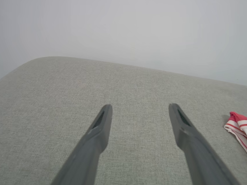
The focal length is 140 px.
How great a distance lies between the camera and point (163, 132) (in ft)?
0.766

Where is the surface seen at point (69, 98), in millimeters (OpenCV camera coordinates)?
(-105, 10, 293)

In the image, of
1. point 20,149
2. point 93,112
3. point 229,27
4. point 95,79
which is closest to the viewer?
point 20,149

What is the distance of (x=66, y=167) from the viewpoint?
0.064 metres

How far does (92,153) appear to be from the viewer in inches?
2.92

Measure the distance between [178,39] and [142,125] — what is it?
448mm

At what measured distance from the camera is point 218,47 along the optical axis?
549 mm

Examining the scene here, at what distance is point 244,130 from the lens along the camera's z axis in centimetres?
22.1

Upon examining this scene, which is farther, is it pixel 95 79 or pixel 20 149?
pixel 95 79

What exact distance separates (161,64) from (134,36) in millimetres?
172

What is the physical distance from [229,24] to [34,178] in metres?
0.713

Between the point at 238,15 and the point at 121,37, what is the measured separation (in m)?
0.465

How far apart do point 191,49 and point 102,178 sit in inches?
22.50

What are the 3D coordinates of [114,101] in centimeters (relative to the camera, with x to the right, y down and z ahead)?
(-1.7, 1.7, 28.8)

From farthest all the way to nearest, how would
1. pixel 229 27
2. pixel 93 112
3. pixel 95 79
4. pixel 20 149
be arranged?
pixel 229 27
pixel 95 79
pixel 93 112
pixel 20 149

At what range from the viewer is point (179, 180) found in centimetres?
18.1

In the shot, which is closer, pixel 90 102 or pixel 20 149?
pixel 20 149

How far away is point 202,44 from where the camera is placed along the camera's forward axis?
0.547 metres

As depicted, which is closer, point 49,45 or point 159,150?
point 159,150

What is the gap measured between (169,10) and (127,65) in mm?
265

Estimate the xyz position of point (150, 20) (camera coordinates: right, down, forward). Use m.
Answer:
(0.101, -0.272, 0.513)

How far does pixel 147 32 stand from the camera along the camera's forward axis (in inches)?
21.14

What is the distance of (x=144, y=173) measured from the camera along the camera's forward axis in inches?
7.31
